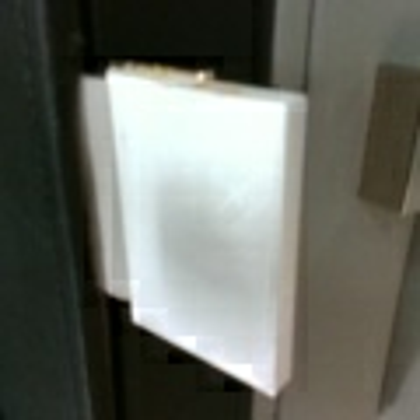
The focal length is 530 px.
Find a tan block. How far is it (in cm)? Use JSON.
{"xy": [393, 141], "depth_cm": 13.1}
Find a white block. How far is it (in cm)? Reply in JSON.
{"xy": [204, 229], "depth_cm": 7.5}
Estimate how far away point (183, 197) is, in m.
0.07
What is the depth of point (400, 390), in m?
0.20
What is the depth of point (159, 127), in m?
0.07
